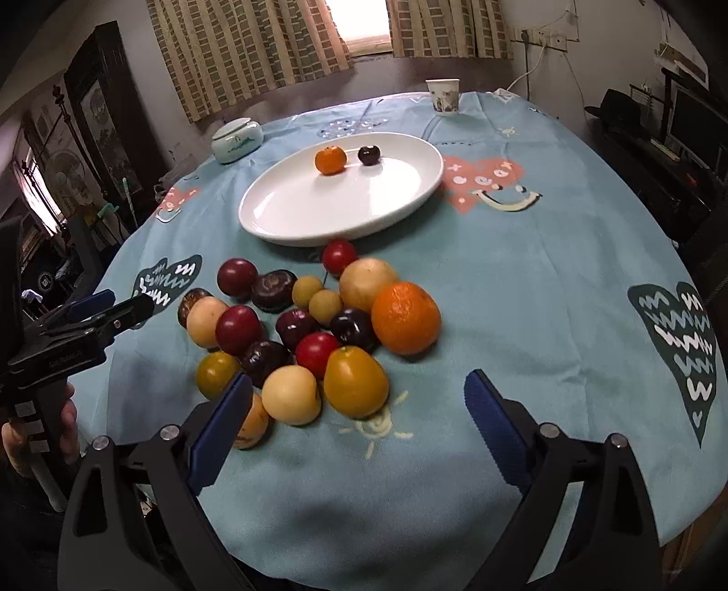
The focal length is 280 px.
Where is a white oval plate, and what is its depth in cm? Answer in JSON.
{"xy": [294, 206], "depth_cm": 33.7}
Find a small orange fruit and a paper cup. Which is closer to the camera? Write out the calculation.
Small orange fruit: pixel (405, 317), depth ~ 16.4 cm
Paper cup: pixel (443, 91), depth ~ 43.9 cm
Depths: 16.4 < 43.9
Answer: small orange fruit
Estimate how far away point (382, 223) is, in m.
0.244
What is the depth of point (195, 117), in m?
1.052
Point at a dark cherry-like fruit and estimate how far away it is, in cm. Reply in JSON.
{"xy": [274, 288], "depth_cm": 23.1}
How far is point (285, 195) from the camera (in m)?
0.361
